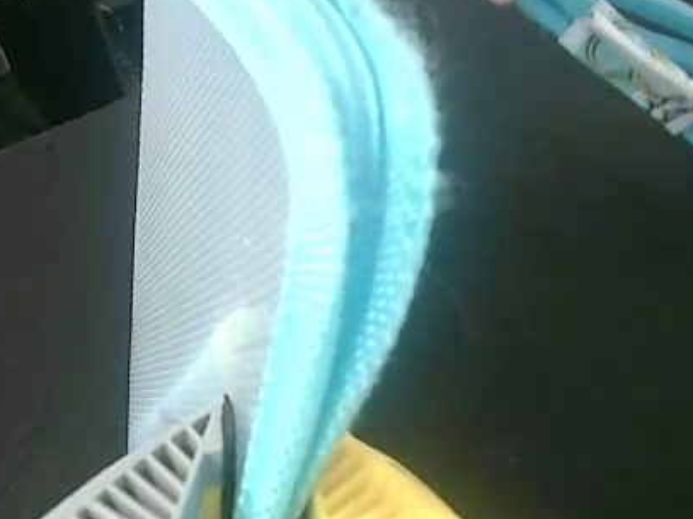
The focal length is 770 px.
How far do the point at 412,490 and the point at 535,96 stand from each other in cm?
35.5

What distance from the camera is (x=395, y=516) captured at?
0.102m

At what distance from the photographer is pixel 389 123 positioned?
0.118 meters

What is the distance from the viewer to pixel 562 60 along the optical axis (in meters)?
0.446

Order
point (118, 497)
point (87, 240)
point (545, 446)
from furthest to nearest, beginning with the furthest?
1. point (87, 240)
2. point (545, 446)
3. point (118, 497)

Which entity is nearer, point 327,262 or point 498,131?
point 327,262

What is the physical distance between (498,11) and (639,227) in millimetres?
198

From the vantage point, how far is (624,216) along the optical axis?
359mm

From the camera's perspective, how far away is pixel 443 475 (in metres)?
0.282

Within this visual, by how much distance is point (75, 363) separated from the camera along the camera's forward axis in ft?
1.112

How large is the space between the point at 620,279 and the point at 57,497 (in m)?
0.246

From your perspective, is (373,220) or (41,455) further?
(41,455)

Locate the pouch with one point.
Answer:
(234, 206)

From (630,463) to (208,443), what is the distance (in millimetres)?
205

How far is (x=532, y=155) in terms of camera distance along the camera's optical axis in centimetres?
39.6

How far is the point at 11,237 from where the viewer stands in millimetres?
403

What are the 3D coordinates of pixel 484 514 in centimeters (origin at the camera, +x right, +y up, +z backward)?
(4.8, -8.9, -26.9)

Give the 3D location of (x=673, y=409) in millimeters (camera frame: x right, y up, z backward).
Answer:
(120, -55, -290)
